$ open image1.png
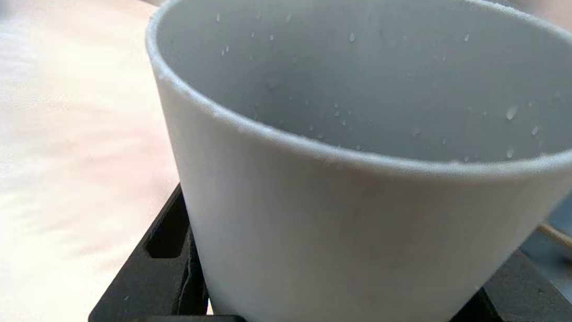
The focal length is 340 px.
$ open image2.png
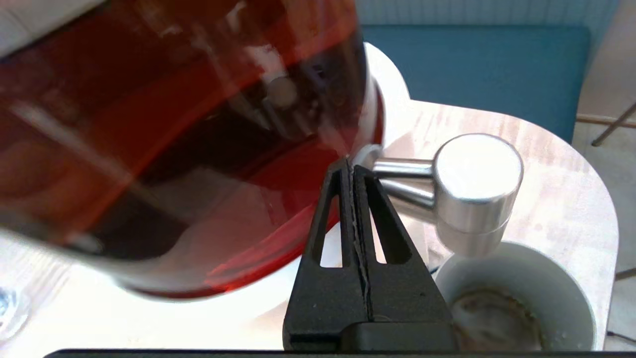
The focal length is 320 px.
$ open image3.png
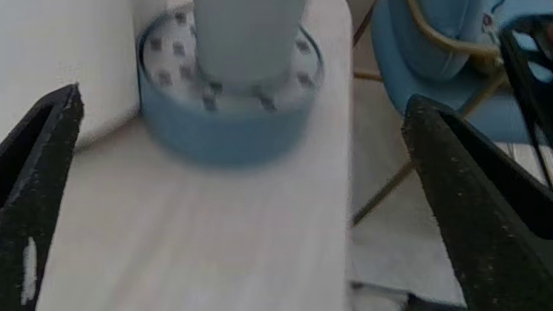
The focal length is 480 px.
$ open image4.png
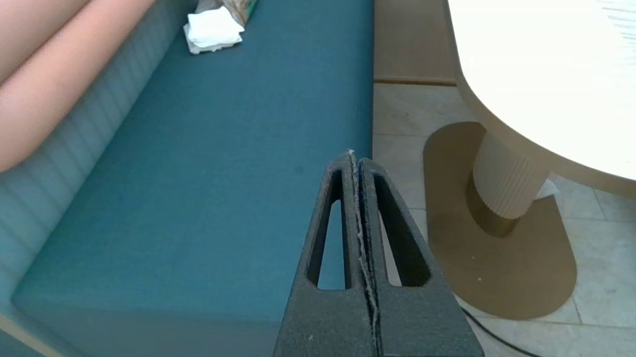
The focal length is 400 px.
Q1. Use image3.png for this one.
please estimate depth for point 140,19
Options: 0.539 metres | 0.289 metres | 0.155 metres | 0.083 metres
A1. 0.289 metres

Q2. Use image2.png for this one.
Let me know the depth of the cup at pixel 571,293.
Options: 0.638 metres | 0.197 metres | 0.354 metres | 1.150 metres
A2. 0.197 metres

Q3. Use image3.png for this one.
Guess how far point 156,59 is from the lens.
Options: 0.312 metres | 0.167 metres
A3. 0.312 metres

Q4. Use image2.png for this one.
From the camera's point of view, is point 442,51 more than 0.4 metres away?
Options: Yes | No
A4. Yes

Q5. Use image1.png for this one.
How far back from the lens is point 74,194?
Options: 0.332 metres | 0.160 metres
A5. 0.332 metres

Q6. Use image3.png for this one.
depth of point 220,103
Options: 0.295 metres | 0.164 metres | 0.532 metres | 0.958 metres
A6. 0.295 metres

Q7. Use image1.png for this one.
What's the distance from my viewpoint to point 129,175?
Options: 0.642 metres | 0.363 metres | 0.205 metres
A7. 0.363 metres

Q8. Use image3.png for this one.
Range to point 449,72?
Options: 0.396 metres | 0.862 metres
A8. 0.862 metres

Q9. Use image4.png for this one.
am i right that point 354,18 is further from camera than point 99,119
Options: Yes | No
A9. Yes

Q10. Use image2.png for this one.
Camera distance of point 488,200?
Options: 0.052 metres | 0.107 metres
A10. 0.107 metres

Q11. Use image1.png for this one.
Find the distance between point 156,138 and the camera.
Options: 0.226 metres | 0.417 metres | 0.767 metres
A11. 0.417 metres

